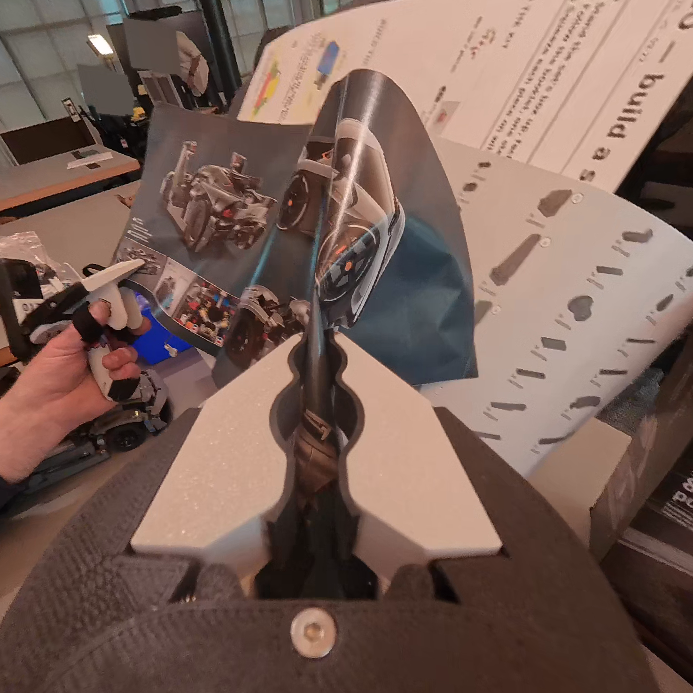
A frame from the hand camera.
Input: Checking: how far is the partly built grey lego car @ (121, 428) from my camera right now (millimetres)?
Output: Roughly 457 millimetres from the viewpoint.
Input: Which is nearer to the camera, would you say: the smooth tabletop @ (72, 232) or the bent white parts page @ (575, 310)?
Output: It's the bent white parts page.
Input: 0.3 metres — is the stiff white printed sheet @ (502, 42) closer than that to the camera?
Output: Yes
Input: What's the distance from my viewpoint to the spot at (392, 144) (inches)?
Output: Roughly 5.7 inches from the viewpoint.
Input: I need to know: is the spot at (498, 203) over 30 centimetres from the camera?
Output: No
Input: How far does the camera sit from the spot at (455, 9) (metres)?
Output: The depth is 0.246 metres.
